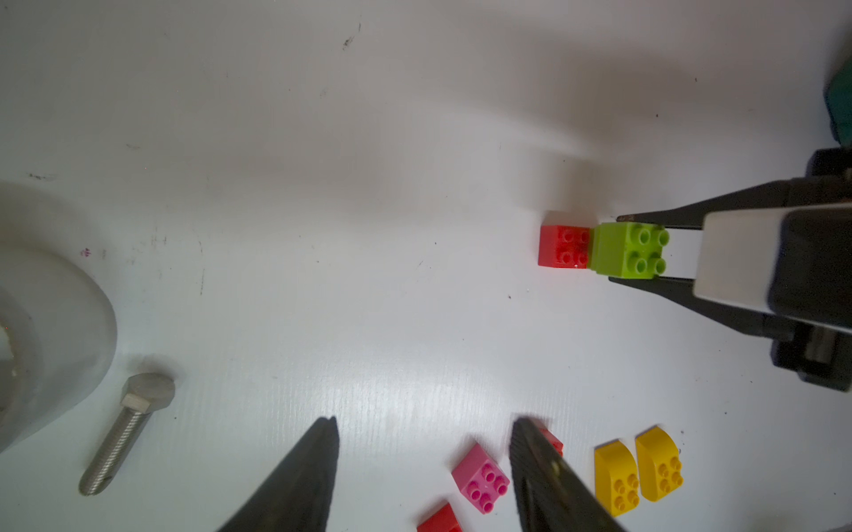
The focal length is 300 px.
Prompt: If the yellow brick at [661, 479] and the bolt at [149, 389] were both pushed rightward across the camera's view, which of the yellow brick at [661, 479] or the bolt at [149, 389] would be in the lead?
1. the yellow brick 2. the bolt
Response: 1

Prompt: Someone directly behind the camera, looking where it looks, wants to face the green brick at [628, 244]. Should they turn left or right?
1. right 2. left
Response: 1

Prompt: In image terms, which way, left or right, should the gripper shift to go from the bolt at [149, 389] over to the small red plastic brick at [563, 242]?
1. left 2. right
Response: 2

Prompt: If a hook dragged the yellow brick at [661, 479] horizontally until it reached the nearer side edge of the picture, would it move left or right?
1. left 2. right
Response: 2

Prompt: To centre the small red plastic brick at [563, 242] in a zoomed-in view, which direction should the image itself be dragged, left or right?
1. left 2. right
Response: 1

